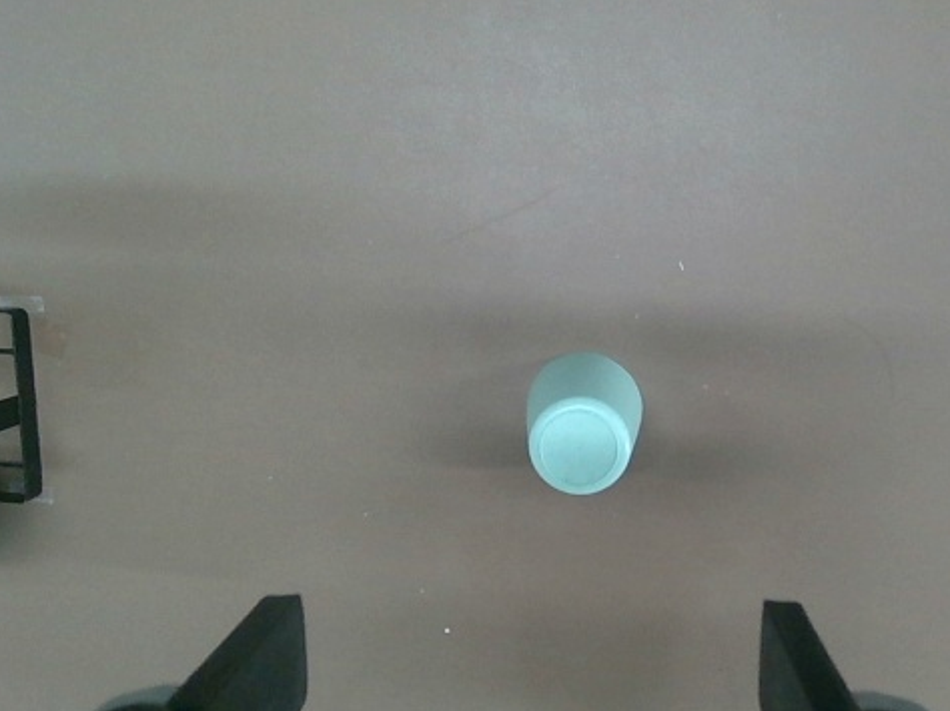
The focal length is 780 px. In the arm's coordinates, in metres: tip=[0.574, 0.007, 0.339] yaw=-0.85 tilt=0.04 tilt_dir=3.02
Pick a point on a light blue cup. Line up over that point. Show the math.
Light blue cup: pixel (584, 405)
Going straight down, the gripper lands at: (585, 357)
Gap right in the picture ≈ 0.002 m
Gap up in the picture ≈ -0.015 m
Picture right, in the arm's axes = (cos(yaw), sin(yaw)) = (cos(-0.85), sin(-0.85)) = (0.660, -0.751)
Picture up, in the arm's axes = (-sin(yaw), cos(yaw)) = (0.751, 0.660)
Move = gap right · picture right + gap up · picture up = 0.002 · (0.660, -0.751) + (-0.015) · (0.751, 0.660) = (-0.010, -0.011) m
Target = tip + move = (0.574, 0.007) + (-0.010, -0.011) = (0.564, -0.004) m
Distance to move = √((-0.010)² + (-0.011)²) = 0.015 m
Lined up to begin with (within 0.02 m)? 0.015 < 0.02, so yes
